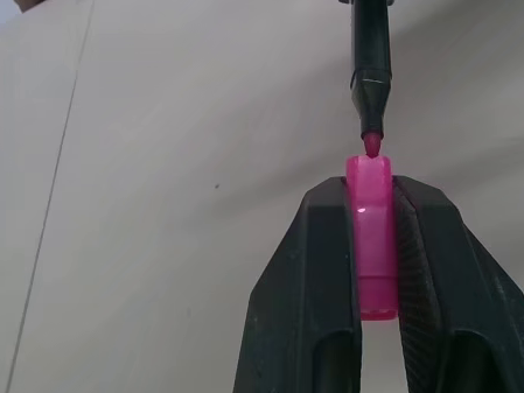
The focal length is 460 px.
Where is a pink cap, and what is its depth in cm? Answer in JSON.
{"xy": [370, 241], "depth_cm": 8.7}
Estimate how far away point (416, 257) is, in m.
0.071
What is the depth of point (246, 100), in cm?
27.7
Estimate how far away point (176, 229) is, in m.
0.233
